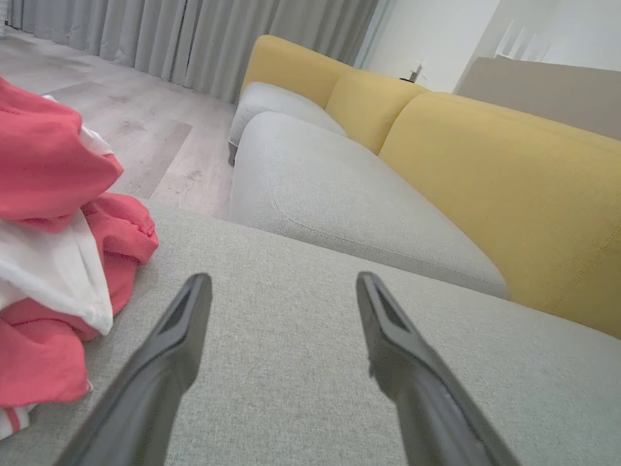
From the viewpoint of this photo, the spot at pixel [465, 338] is 15.2 in away.
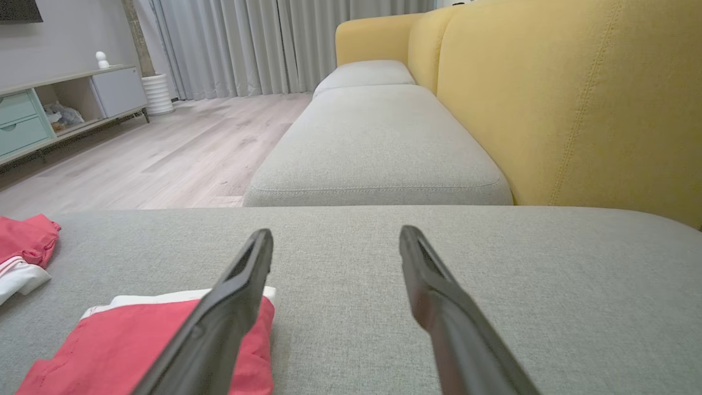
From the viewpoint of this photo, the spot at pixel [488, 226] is 16.2 in away.
